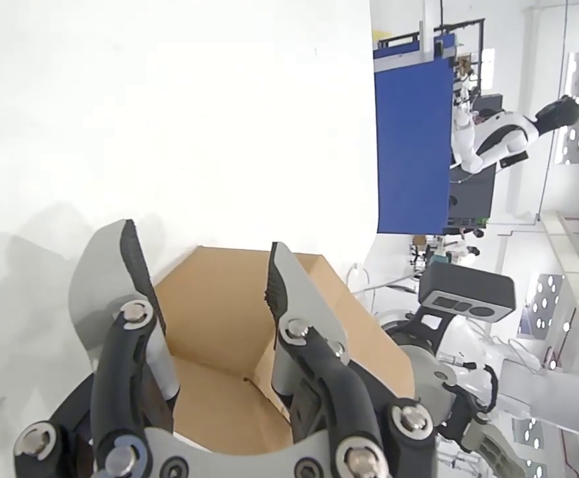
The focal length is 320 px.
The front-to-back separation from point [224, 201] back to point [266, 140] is 2.0 in.
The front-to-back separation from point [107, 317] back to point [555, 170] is 253.9 in.
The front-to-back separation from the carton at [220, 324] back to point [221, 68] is 3.0 in.
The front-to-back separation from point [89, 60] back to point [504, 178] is 265.5 in.
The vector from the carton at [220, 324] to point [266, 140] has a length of 7.3 in.
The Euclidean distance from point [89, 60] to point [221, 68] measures 4.1 in.
